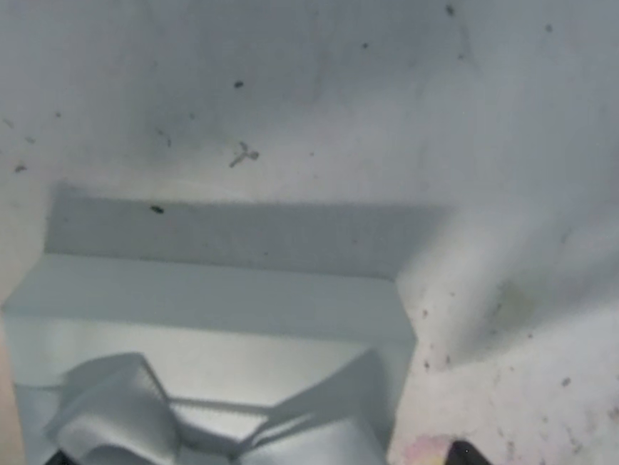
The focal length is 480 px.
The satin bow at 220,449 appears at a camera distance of 0.092 m.
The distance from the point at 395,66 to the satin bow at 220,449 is 0.074 m.
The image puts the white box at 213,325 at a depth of 0.086 m.
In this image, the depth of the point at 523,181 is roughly 0.100 m.
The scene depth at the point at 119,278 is 0.094 m.
